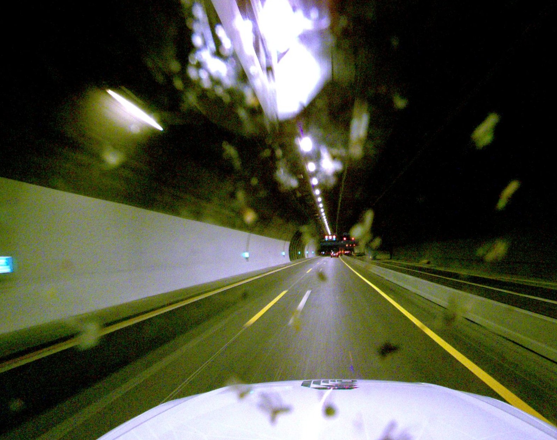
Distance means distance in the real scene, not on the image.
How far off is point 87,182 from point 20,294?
9.96 feet

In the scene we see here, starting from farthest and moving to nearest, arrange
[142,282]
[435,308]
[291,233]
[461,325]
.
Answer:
[291,233], [142,282], [435,308], [461,325]

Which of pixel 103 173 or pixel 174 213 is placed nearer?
pixel 103 173

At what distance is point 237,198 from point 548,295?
15.5 meters

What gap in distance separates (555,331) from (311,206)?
3852cm

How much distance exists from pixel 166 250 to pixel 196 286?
2.26m

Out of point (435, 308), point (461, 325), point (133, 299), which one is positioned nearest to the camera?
point (461, 325)

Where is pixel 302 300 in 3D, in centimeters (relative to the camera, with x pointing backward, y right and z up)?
(-1049, 78, -250)

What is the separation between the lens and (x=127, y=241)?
11695 mm

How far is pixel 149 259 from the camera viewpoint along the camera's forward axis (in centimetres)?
1298

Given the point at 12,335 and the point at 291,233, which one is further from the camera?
the point at 291,233

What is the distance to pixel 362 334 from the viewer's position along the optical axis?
5928mm

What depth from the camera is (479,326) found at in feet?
19.7

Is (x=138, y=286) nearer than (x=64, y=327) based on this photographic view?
No

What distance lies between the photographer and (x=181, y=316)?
28.1 feet

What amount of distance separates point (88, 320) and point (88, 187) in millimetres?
3340

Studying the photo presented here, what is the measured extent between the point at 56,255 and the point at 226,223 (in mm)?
12294

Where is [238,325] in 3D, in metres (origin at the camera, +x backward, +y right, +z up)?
(-7.30, -0.80, -2.23)

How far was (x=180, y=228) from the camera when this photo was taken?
50.2 feet

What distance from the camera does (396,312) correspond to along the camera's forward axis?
790 centimetres

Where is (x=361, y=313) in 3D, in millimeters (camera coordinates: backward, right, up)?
(-7977, 2050, -2250)

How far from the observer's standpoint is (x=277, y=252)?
41358mm

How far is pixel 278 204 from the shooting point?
30097 mm
